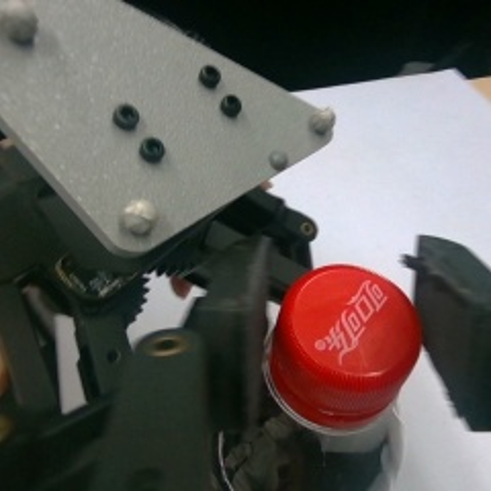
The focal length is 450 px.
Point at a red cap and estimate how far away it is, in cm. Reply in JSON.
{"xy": [346, 344], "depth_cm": 8.3}
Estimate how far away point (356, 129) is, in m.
0.465
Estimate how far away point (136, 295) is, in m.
0.124
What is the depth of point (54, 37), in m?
0.079
